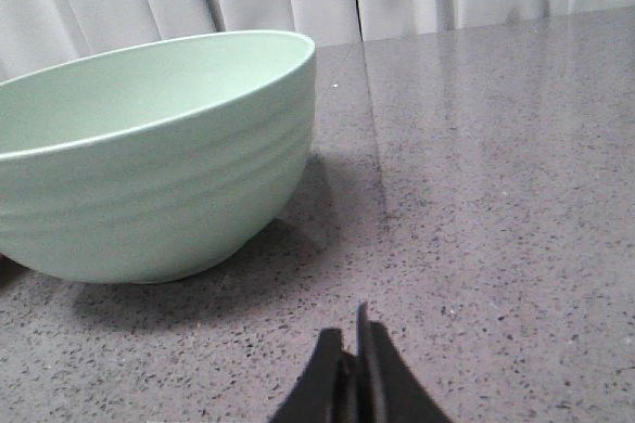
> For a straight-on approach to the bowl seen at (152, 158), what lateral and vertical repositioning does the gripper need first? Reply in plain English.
Approximately 3.0 inches left and 0.9 inches up.
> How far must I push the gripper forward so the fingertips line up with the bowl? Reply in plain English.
Approx. 3.9 inches.
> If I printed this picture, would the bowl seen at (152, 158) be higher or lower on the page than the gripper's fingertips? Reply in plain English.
The bowl seen at (152, 158) is higher in the picture.
